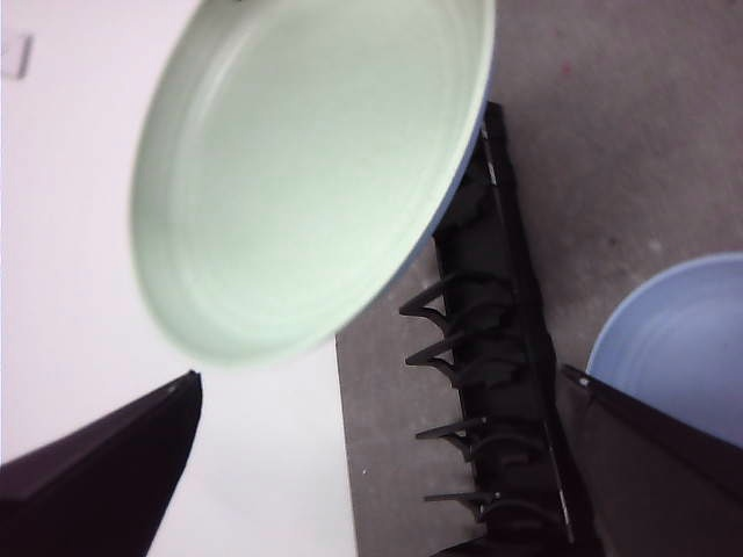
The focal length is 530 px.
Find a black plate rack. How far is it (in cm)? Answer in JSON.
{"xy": [493, 353], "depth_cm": 44.8}
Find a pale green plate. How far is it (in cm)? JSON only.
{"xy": [314, 122], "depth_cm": 27.3}
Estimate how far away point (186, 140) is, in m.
0.313
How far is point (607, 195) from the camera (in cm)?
38.7
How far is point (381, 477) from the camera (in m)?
0.666
